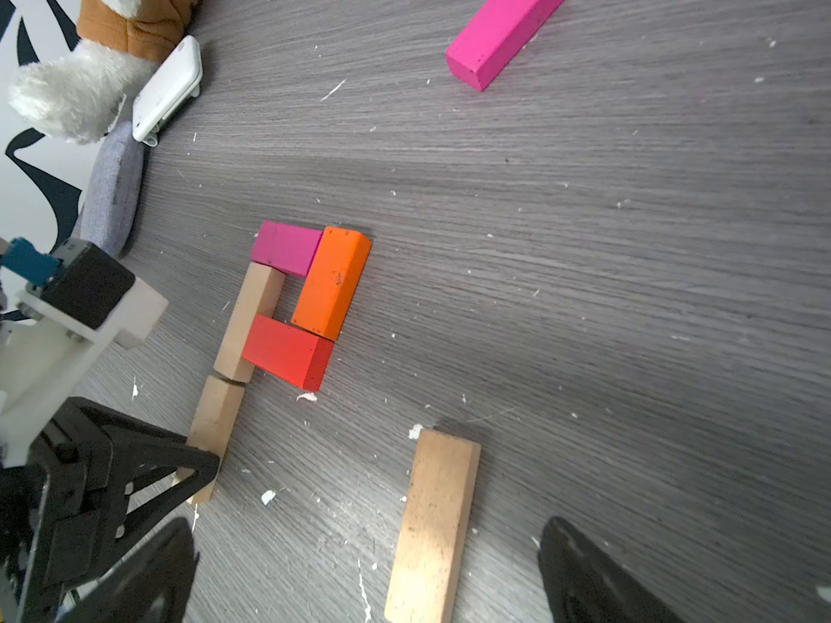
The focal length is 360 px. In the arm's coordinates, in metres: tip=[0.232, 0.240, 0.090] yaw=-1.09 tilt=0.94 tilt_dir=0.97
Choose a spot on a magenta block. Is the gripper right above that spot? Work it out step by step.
Magenta block: at (286, 244)
Going straight down, the gripper lands at: (461, 509)
Gap right in the image ~ -0.107 m
Gap up in the image ~ 0.143 m
Image right, in the arm's axes = (cos(yaw), sin(yaw)) = (cos(-1.09), sin(-1.09)) = (0.462, -0.887)
Image up, in the arm's axes = (-sin(yaw), cos(yaw)) = (0.887, 0.462)
Move = gap right * image right + gap up * image up = -0.107 * (0.462, -0.887) + 0.143 * (0.887, 0.462) = (0.077, 0.161) m
Goal = tip + move = (0.232, 0.240) + (0.077, 0.161) = (0.309, 0.401) m
Length of the move = sqrt(0.077**2 + 0.161**2) = 0.178 m
Lined up (within 0.02 m)? 0.178 >= 0.02, so no
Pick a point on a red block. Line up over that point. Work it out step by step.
Red block: at (286, 349)
Going straight down, the gripper lands at: (461, 509)
Gap right in the image ~ -0.102 m
Gap up in the image ~ 0.075 m
Image right, in the arm's axes = (cos(yaw), sin(yaw)) = (cos(-1.09), sin(-1.09)) = (0.462, -0.887)
Image up, in the arm's axes = (-sin(yaw), cos(yaw)) = (0.887, 0.462)
Move = gap right * image right + gap up * image up = -0.102 * (0.462, -0.887) + 0.075 * (0.887, 0.462) = (0.019, 0.125) m
Goal = tip + move = (0.232, 0.240) + (0.019, 0.125) = (0.251, 0.365) m
Length of the move = sqrt(0.019**2 + 0.125**2) = 0.126 m
Lined up before the move (within 0.02 m)? 0.126 >= 0.02, so no
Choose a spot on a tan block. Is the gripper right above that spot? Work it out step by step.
Tan block: at (433, 528)
Going straight down, the gripper lands at: (461, 509)
Gap right in the image ~ -0.013 m
Gap up in the image ~ -0.007 m
Image right, in the arm's axes = (cos(yaw), sin(yaw)) = (cos(-1.09), sin(-1.09)) = (0.462, -0.887)
Image up, in the arm's axes = (-sin(yaw), cos(yaw)) = (0.887, 0.462)
Move = gap right * image right + gap up * image up = -0.013 * (0.462, -0.887) + (-0.007) * (0.887, 0.462) = (-0.012, 0.008) m
Goal = tip + move = (0.232, 0.240) + (-0.012, 0.008) = (0.220, 0.248) m
Length of the move = sqrt((-0.012)**2 + 0.008**2) = 0.014 m
Lined up (within 0.02 m)? 0.014 < 0.02, so yes
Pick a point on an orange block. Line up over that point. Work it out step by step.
Orange block: at (343, 248)
Going straight down, the gripper lands at: (461, 509)
Gap right in the image ~ -0.060 m
Gap up in the image ~ 0.126 m
Image right, in the arm's axes = (cos(yaw), sin(yaw)) = (cos(-1.09), sin(-1.09)) = (0.462, -0.887)
Image up, in the arm's axes = (-sin(yaw), cos(yaw)) = (0.887, 0.462)
Move = gap right * image right + gap up * image up = -0.060 * (0.462, -0.887) + 0.126 * (0.887, 0.462) = (0.084, 0.111) m
Goal = tip + move = (0.232, 0.240) + (0.084, 0.111) = (0.316, 0.351) m
Length of the move = sqrt(0.084**2 + 0.111**2) = 0.139 m
Lined up before the move (within 0.02 m)? 0.139 >= 0.02, so no
